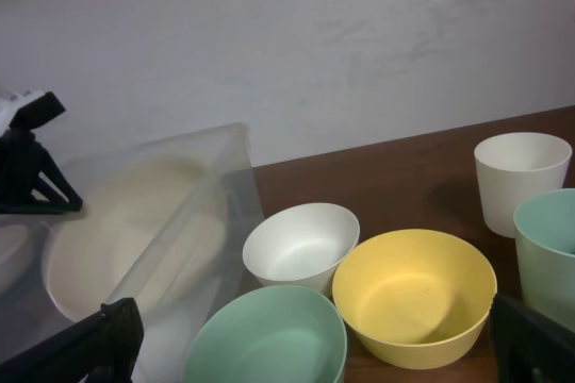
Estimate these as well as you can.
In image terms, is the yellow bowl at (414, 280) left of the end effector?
no
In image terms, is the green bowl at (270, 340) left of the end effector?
yes
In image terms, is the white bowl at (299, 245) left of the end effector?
yes
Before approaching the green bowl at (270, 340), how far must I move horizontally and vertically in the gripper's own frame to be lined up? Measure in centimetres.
3.2 centimetres left, then 17.0 centimetres down
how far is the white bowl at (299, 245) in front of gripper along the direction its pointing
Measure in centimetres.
26.8 centimetres
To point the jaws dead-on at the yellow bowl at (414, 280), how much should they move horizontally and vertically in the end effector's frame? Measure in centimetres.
9.8 centimetres right, then 13.6 centimetres down
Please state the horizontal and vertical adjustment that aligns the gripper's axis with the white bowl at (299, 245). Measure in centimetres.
1.0 centimetres left, then 15.4 centimetres down
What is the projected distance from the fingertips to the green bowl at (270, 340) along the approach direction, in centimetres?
14.4 centimetres
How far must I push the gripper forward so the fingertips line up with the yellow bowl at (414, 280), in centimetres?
18.3 centimetres
